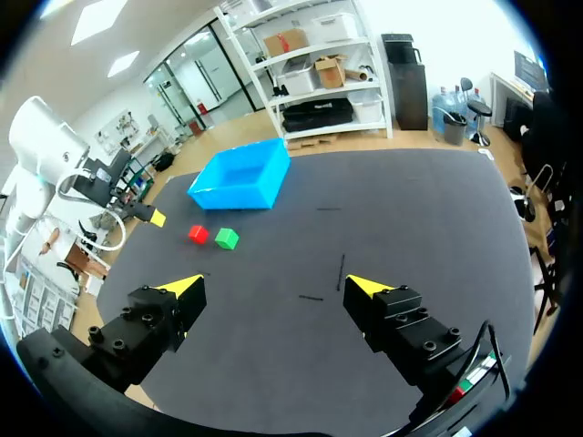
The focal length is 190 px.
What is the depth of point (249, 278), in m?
0.31
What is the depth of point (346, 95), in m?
1.67
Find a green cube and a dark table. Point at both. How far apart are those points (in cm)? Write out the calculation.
Green cube: pixel (226, 238), depth ~ 35.8 cm
Dark table: pixel (410, 237), depth ~ 24.5 cm
Gap across the image ~ 30.2 cm
Depth gap = 35.8 - 24.5 = 11.3 cm
Distance = sqrt(gap across the image**2 + depth gap**2) = sqrt(30.2**2 + 11.3**2) = 32.2 cm
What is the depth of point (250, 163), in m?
0.52
